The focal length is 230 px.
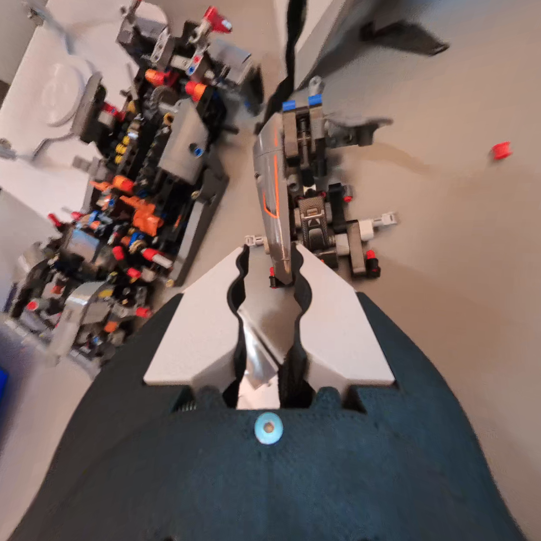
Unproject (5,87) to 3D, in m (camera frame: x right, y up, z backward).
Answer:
(-0.302, 0.208, -0.258)

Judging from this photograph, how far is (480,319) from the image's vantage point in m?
0.140

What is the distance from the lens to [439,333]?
5.71 inches

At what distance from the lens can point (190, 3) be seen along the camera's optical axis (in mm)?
204

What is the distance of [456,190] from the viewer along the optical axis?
14.7 centimetres

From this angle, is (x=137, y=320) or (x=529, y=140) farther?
(x=137, y=320)

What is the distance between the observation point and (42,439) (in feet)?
0.719

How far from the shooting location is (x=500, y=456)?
13.4 cm

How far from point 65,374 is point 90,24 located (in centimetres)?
34.5

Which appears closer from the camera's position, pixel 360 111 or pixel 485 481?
pixel 485 481

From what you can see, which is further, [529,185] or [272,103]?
[272,103]

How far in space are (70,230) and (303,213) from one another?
0.171 metres

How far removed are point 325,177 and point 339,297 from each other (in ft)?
0.364

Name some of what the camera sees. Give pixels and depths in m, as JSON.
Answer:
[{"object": "white plate", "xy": [58, 93], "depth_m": 0.221}]

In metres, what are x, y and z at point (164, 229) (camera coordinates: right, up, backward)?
(-0.087, 0.033, -0.186)

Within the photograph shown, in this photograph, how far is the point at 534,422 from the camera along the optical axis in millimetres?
131

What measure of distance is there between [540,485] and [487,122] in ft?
0.712

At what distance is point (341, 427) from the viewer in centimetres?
4.9
